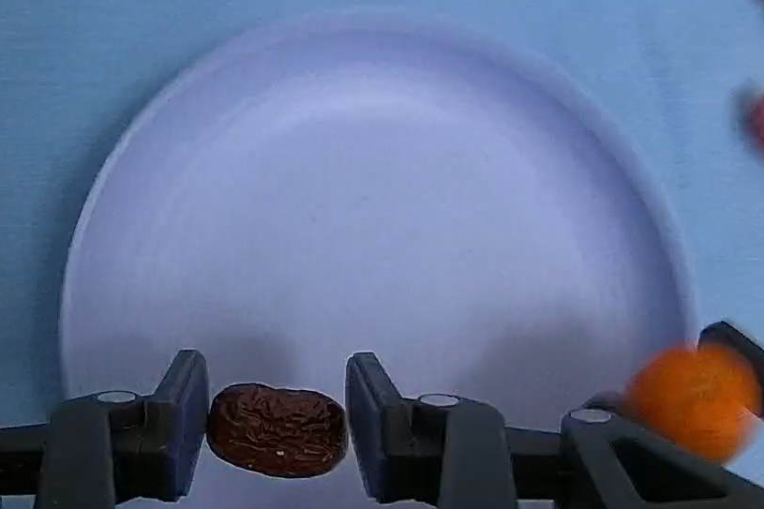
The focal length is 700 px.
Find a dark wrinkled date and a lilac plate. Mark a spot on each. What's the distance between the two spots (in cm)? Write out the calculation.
Dark wrinkled date: pixel (282, 433), depth ≈ 14.2 cm
Lilac plate: pixel (407, 192), depth ≈ 22.1 cm
Difference across the image ≈ 6.5 cm
Depth difference = 22.1 − 14.2 = 7.9 cm
Straight-line distance = √(difference across the image² + depth difference²) = √(6.5² + 7.9²) = 10.2 cm
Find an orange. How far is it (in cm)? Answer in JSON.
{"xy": [694, 395], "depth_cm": 14.7}
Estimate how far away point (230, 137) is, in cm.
21.4
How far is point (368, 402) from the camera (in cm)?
12.0
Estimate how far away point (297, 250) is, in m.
0.210
